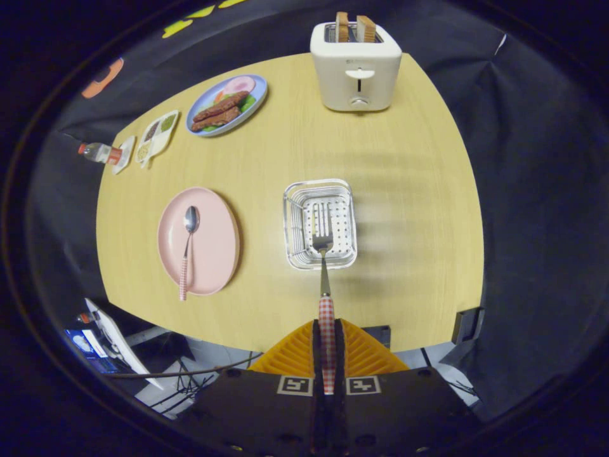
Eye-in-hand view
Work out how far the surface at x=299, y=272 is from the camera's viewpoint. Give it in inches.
12.6 in from the camera.
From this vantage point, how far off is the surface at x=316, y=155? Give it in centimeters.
The depth is 32.0 cm.
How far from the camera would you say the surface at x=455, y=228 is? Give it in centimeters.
The surface at x=455, y=228 sits about 26.6 cm away.
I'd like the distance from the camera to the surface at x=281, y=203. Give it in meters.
About 0.330 m from the camera.
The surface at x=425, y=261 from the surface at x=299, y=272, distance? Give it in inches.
Looks like 8.0 in.
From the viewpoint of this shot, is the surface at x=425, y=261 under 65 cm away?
yes
